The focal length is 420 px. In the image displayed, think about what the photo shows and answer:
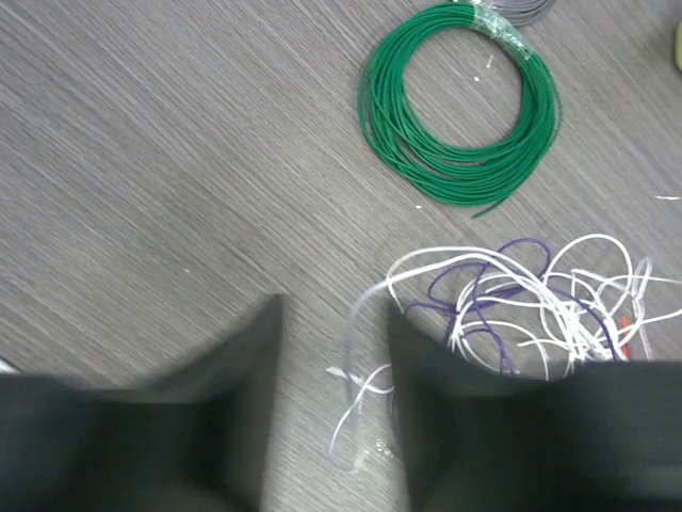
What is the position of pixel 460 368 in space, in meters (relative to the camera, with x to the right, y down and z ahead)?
(0.025, 0.024, 0.089)

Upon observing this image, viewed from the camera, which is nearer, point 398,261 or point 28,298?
point 28,298

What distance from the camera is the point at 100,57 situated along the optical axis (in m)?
0.227

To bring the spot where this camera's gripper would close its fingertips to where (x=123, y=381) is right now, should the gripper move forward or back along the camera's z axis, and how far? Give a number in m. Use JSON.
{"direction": "back", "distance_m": 0.073}

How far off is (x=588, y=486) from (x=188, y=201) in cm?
22.9

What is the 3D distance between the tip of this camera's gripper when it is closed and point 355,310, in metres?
0.112

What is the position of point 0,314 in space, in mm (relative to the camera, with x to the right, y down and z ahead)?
(-174, 28, 210)

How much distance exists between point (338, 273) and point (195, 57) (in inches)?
5.95

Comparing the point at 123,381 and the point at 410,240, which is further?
the point at 410,240

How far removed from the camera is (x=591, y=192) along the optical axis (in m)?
0.311

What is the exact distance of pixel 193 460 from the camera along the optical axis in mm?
79

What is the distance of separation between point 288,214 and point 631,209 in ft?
0.871

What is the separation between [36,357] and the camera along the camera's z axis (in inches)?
8.42

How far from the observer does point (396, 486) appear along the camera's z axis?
0.262m

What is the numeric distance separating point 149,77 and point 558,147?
27.7 cm

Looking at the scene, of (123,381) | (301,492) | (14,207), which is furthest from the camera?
(301,492)

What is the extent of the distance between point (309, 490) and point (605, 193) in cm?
29.6

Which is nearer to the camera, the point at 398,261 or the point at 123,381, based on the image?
the point at 123,381

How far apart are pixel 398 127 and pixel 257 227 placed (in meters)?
0.107

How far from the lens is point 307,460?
248 mm

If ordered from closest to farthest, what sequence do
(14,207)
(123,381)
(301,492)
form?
(123,381) → (14,207) → (301,492)

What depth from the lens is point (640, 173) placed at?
0.324m

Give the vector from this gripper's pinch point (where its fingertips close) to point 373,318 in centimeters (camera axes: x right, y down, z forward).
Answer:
(2.3, 1.9, 11.3)

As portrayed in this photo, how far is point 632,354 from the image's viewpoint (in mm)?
314

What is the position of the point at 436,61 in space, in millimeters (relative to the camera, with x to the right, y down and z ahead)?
(64, -132, 280)

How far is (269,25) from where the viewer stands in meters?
0.251

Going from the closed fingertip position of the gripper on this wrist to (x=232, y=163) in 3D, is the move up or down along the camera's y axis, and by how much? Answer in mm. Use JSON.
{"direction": "up", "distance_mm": 73}
